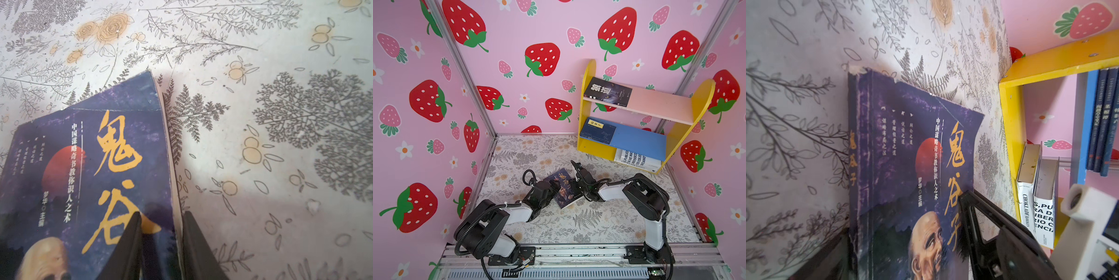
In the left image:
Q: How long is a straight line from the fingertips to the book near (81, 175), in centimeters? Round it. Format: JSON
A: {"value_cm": 6}
